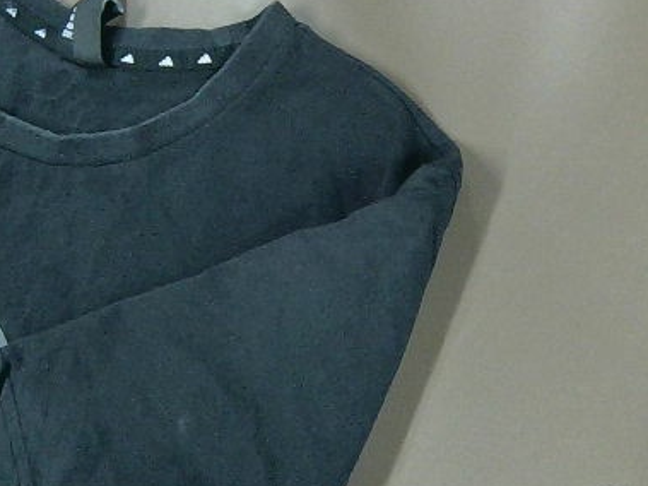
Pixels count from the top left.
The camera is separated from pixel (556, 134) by 34 cm.
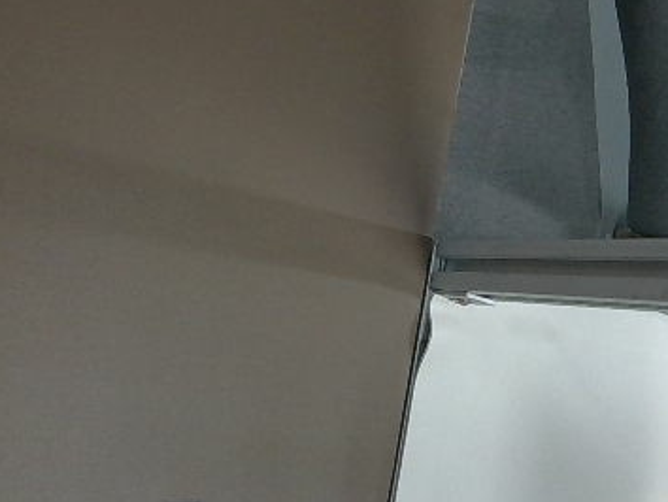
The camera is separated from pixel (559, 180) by 120 cm.
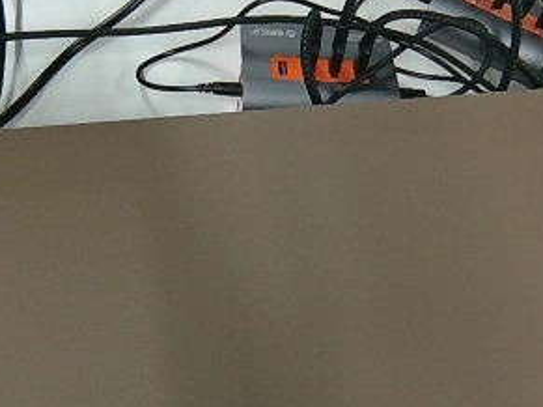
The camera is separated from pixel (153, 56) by 52 cm.
